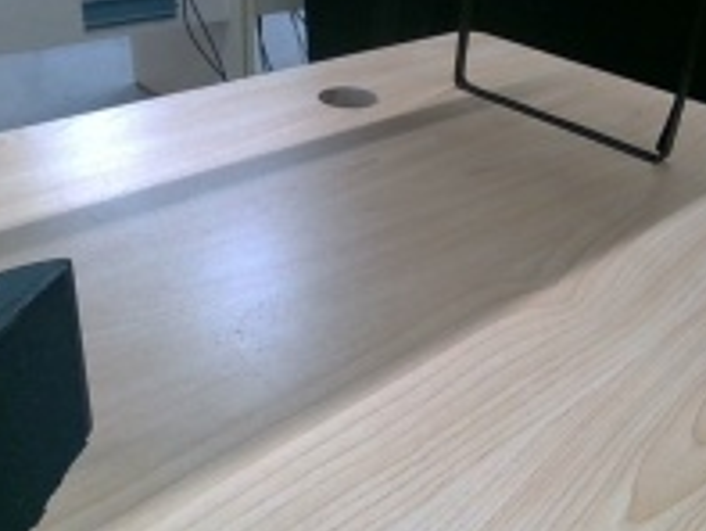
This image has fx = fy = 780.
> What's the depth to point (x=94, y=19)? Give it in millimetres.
1816mm
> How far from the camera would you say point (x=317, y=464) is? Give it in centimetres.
37.0cm
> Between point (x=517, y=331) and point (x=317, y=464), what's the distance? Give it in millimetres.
162mm
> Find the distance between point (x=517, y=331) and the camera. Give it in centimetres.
47.0cm
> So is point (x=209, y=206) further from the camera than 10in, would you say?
Yes
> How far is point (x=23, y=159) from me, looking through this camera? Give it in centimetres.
64.8cm
